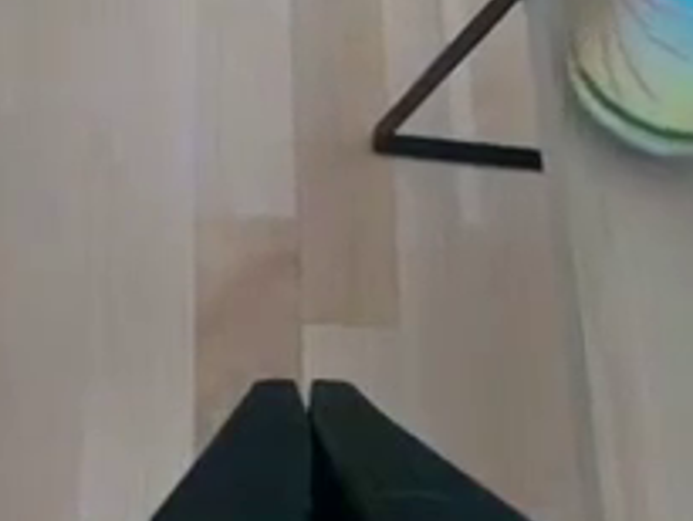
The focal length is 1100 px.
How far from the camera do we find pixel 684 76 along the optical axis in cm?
35.6

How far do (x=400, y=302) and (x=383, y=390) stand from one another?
0.042m

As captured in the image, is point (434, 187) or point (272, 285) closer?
point (272, 285)

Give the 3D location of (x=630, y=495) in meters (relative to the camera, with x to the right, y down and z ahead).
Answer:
(0.083, 0.070, 0.345)

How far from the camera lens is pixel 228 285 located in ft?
1.576

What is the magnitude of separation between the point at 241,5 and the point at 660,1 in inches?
9.64

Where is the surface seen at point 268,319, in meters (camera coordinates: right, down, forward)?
(-0.035, 0.026, 0.482)

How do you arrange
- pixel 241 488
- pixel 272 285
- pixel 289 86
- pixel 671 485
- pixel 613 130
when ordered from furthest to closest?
1. pixel 289 86
2. pixel 272 285
3. pixel 613 130
4. pixel 671 485
5. pixel 241 488

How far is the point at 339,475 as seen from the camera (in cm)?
8.3

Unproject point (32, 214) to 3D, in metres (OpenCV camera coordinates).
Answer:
(-0.135, -0.020, 0.459)

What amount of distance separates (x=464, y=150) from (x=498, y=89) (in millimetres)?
44

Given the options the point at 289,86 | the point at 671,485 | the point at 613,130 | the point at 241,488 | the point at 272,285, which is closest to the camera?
the point at 241,488

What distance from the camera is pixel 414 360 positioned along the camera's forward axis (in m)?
0.500

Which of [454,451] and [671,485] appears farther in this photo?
[454,451]

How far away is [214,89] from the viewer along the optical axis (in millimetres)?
513

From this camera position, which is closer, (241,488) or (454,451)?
(241,488)

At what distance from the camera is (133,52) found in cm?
50.4

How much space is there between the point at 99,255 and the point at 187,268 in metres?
0.039

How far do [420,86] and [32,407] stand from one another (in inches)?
8.36

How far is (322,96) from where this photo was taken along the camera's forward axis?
532 mm

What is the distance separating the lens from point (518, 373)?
0.516 meters

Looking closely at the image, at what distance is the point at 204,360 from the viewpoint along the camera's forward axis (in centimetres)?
46.5

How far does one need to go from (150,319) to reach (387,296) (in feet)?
0.361
